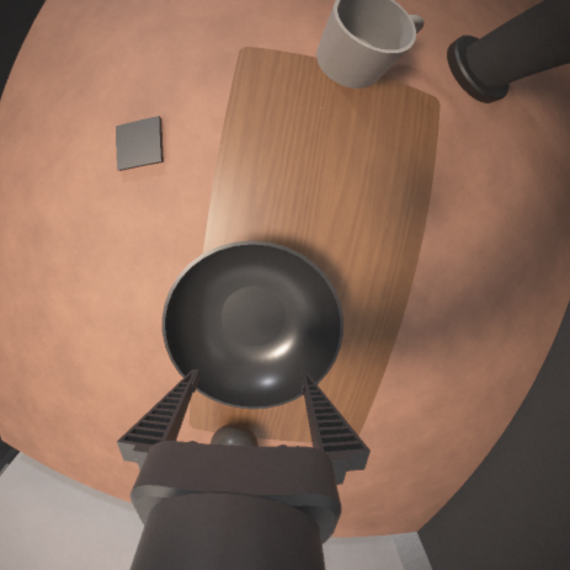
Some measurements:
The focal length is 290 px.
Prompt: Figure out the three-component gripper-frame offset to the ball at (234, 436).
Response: 0.9 inches to the left; 5.1 inches down; 3.1 inches forward

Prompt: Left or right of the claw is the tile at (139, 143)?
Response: left

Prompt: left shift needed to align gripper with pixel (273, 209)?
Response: nope

